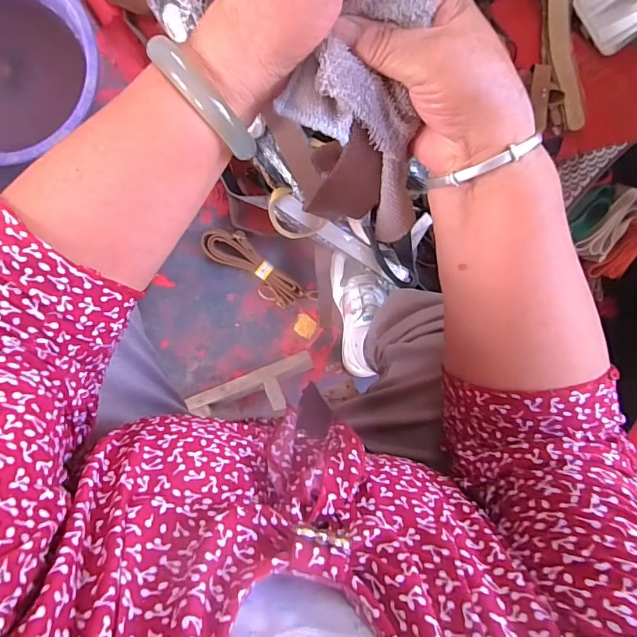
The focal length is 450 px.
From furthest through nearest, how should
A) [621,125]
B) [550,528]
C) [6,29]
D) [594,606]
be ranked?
[621,125] → [6,29] → [550,528] → [594,606]

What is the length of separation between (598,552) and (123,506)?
235 millimetres

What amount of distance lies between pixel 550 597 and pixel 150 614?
17.9 centimetres

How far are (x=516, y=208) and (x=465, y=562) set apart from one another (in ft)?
0.61

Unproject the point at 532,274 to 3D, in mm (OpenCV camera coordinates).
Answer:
(120, -26, 261)

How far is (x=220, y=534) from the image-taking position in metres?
0.22

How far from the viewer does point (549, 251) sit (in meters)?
0.26

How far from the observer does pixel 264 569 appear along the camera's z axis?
21.2cm

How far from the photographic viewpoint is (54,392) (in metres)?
0.23

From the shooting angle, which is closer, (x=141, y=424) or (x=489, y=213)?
(x=489, y=213)

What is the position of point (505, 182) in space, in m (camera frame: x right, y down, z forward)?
(0.100, -0.074, 0.243)

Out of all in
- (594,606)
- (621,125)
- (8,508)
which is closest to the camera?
(8,508)

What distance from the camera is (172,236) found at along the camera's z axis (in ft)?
0.85

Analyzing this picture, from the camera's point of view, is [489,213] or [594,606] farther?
[489,213]

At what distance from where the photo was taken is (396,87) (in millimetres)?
234

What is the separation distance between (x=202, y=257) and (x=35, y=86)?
0.39 m

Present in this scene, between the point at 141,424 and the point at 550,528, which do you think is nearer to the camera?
the point at 550,528

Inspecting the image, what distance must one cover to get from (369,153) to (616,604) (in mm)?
244

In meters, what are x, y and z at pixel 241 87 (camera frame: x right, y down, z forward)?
(-0.039, -0.114, 0.215)

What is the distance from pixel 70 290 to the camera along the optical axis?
23.0 centimetres

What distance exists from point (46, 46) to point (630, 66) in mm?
1046

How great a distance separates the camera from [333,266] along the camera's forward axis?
80.0 cm

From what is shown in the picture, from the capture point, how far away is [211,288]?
783mm
